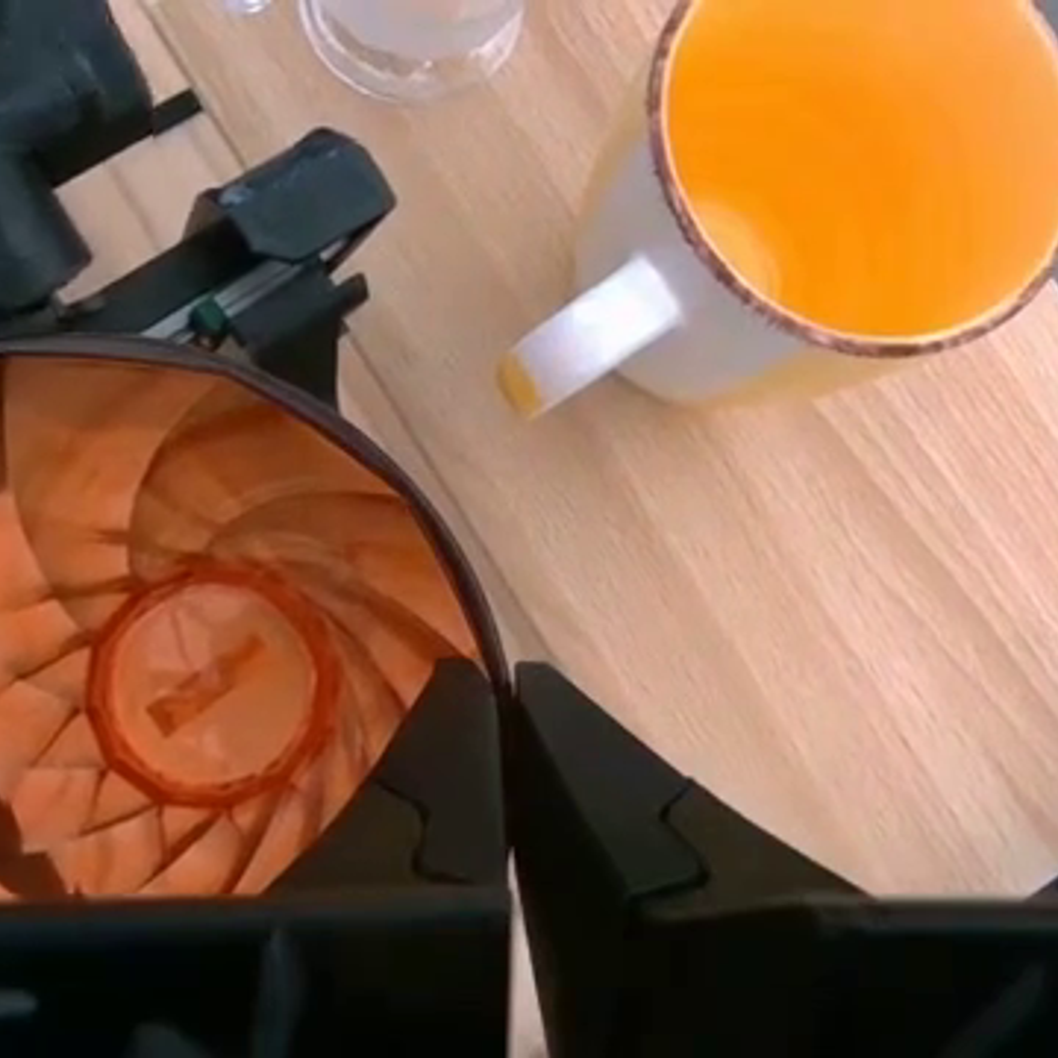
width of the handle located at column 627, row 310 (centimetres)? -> 1.5
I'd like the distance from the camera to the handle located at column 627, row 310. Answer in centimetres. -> 18.4
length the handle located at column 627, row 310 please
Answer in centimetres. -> 4.1
